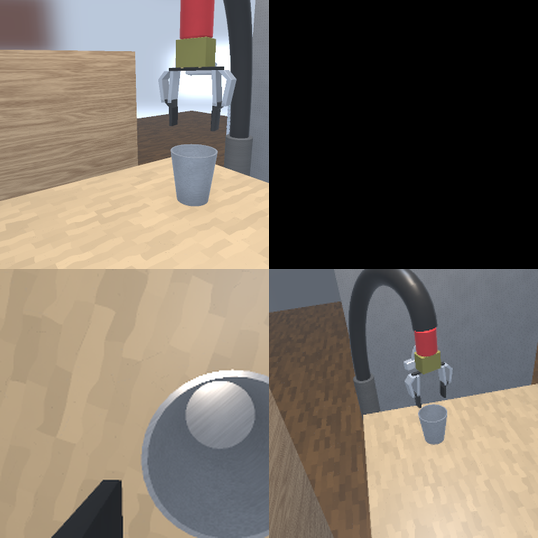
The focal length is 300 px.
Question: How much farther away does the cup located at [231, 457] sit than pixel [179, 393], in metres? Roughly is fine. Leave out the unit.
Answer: 0.08

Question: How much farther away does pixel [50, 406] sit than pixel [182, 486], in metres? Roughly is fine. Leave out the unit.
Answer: 0.09

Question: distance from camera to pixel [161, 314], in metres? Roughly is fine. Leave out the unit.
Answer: 0.23

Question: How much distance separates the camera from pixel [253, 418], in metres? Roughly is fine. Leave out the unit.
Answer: 0.23

